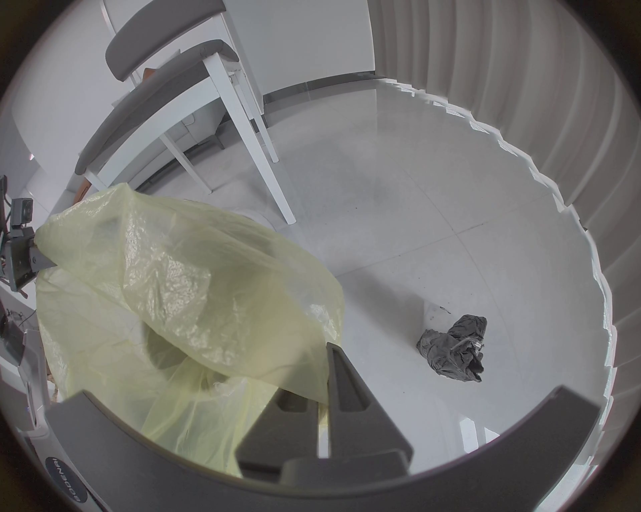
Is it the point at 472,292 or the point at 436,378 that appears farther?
the point at 472,292

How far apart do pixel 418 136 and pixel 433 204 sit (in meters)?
0.42

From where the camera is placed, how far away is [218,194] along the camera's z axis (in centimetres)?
66.4

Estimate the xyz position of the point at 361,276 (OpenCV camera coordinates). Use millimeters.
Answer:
(94, 45, 383)

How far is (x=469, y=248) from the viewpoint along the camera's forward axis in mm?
353

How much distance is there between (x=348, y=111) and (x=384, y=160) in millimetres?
595

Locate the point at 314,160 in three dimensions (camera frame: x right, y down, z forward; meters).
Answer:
(-0.021, -0.377, 0.628)

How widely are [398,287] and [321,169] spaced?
48.2 cm

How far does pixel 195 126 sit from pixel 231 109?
873mm

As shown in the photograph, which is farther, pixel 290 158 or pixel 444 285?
pixel 290 158

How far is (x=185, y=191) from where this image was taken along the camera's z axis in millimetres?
778

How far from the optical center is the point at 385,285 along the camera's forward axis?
36.2 centimetres

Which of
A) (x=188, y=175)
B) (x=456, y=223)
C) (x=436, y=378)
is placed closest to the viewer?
(x=436, y=378)

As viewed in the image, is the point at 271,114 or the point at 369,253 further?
the point at 271,114

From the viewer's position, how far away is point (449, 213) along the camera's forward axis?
1.342 feet

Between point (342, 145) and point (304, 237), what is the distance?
47.4 cm

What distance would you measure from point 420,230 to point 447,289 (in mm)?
163

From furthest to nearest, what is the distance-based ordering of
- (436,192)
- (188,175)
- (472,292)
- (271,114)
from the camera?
(271,114)
(188,175)
(436,192)
(472,292)

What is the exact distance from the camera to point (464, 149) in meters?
0.53

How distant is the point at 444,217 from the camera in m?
0.41

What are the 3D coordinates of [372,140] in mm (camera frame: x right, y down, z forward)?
(222, -490, 634)

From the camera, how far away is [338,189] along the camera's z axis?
0.52 m

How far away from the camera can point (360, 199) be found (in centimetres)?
48.9
